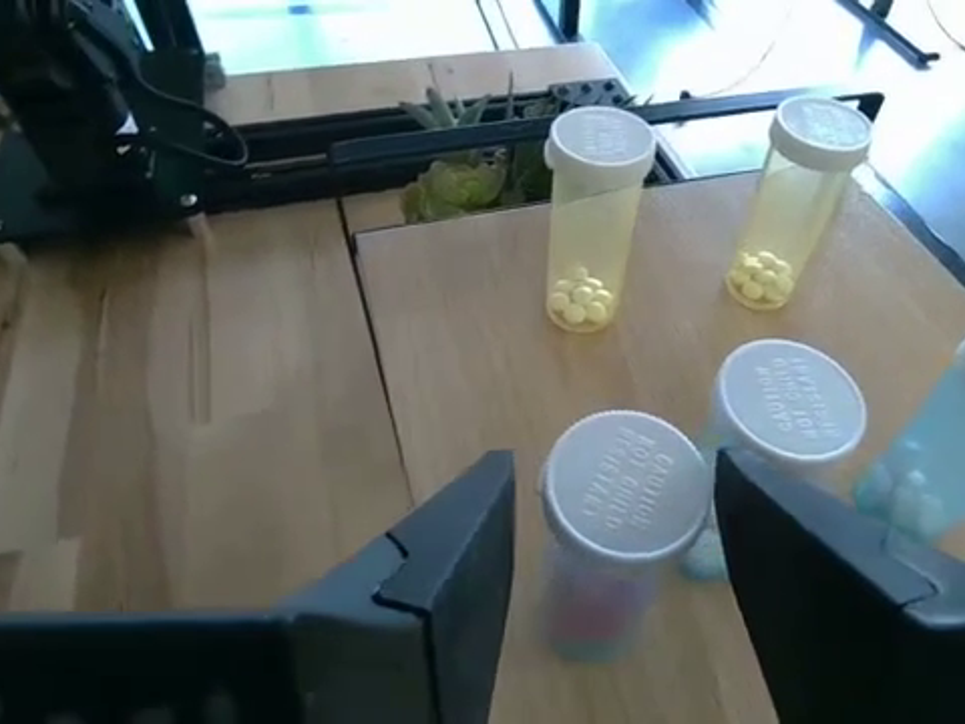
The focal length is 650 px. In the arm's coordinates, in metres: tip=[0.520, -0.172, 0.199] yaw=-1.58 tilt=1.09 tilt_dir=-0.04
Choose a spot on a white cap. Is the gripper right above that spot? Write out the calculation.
White cap: pixel (616, 527)
Going straight down, the gripper lands at: (627, 472)
Gap right in the picture ≈ -0.003 m
Gap up in the picture ≈ -0.013 m
Picture right, in the arm's axes = (cos(yaw), sin(yaw)) = (cos(-1.58), sin(-1.58)) = (-0.009, -1.000)
Picture up, in the arm's axes = (-sin(yaw), cos(yaw)) = (1.000, -0.009)
Move = gap right × picture right + gap up × picture up = -0.003 × (-0.009, -1.000) + (-0.013) × (1.000, -0.009) = (-0.013, 0.003) m
Target = tip + move = (0.520, -0.172) + (-0.013, 0.003) = (0.507, -0.169) m
Length of the move = √((-0.013)² + 0.003²) = 0.013 m
Lined up (within 0.02 m)? 0.013 < 0.02, so yes
